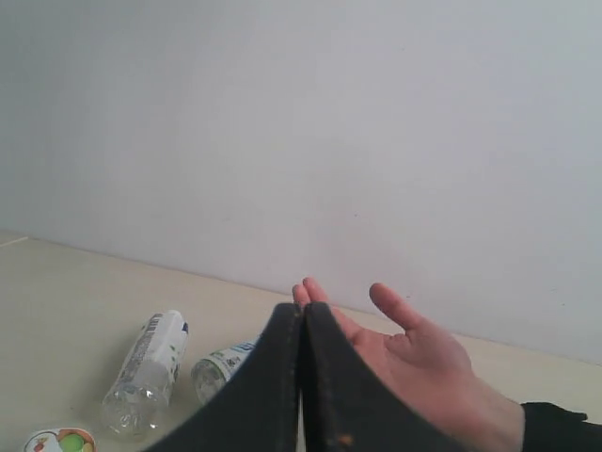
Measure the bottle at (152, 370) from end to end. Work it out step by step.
Physical size ≈ 17.0 cm
Edges: (118, 435), (182, 316)
Size in the image = sqrt((182 - 118)^2 + (435 - 316)^2) = 135 px
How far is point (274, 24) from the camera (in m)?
0.706
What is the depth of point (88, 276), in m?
0.883
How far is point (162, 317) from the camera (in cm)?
63.2
